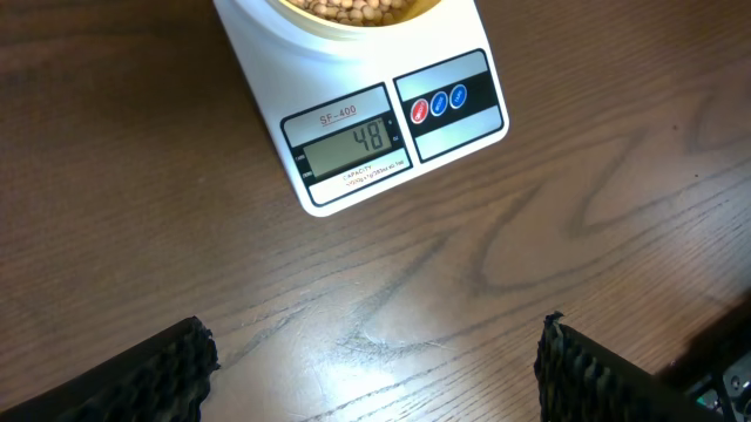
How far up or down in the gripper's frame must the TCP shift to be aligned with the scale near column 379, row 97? It's 1.3 inches up in the gripper's frame.
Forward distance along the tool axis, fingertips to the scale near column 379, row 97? It's 6.5 inches.
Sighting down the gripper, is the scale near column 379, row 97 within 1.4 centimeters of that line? No
